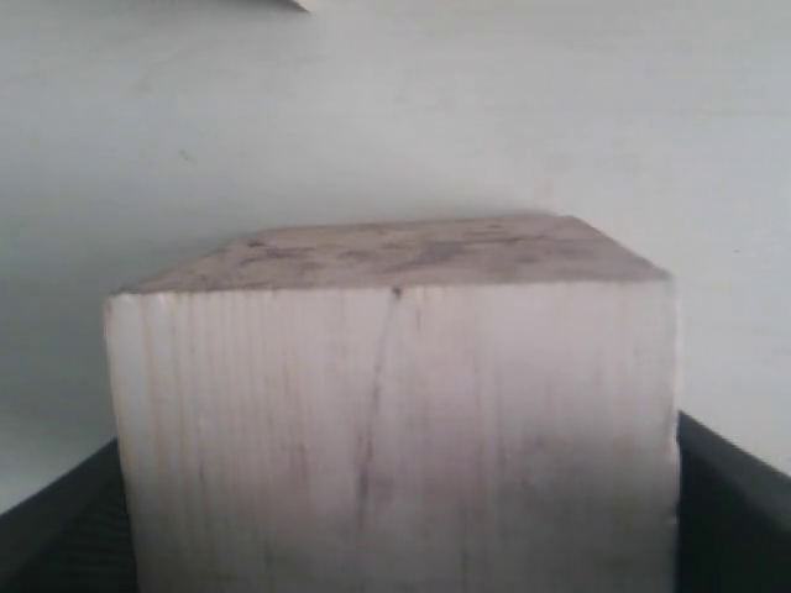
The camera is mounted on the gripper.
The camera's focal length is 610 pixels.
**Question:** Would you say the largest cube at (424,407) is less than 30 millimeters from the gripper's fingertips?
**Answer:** No

